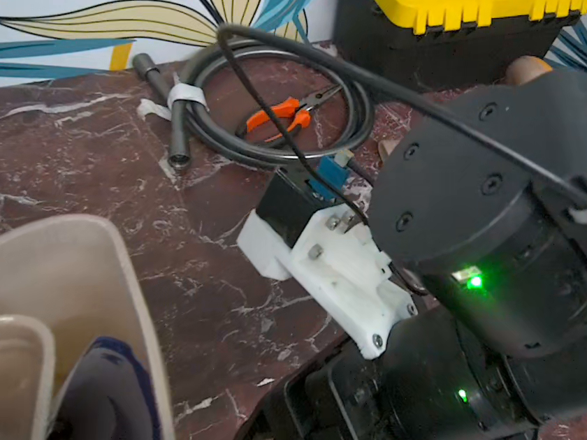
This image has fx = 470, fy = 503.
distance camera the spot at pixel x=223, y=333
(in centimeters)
44.7
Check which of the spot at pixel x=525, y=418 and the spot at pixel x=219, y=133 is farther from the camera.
spot at pixel x=219, y=133
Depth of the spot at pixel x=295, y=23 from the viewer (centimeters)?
68.1
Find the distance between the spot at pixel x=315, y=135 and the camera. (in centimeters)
59.8
